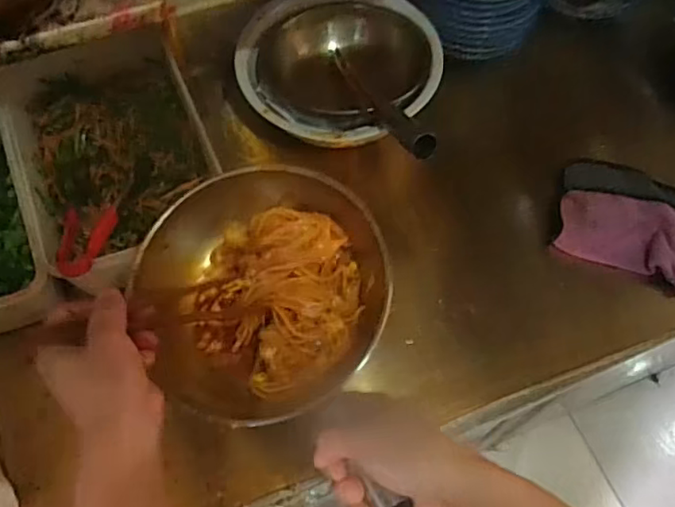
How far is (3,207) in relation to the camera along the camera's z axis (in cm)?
72.6

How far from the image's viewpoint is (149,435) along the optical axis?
0.390 m

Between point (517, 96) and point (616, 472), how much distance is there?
3.051ft

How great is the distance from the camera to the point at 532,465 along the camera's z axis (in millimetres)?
1489

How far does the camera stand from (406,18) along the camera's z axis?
0.794 metres

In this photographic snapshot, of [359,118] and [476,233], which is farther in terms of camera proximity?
[476,233]

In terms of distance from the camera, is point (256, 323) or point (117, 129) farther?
point (117, 129)

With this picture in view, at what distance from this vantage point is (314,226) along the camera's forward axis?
505 millimetres

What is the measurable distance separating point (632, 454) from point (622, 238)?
89.6 cm

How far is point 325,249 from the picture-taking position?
50.2 cm

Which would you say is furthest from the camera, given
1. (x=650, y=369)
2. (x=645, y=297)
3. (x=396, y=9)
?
(x=650, y=369)

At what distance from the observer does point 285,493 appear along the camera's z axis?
0.614 meters

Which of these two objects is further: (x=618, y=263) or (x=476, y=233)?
(x=476, y=233)

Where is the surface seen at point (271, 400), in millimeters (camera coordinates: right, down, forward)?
(-56, 124, 497)

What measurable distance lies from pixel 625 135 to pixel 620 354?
50.9cm

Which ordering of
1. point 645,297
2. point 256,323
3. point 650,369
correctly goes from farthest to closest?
point 650,369, point 645,297, point 256,323

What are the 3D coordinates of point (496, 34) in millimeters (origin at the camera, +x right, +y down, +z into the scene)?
(222, -303, 850)

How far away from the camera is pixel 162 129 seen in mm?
802

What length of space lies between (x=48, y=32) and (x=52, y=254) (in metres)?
0.228

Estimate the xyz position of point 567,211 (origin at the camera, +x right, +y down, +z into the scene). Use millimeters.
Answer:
(295, -53, 770)

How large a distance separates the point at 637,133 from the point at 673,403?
820 millimetres

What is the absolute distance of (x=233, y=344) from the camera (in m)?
0.517

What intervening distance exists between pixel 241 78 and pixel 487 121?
436mm
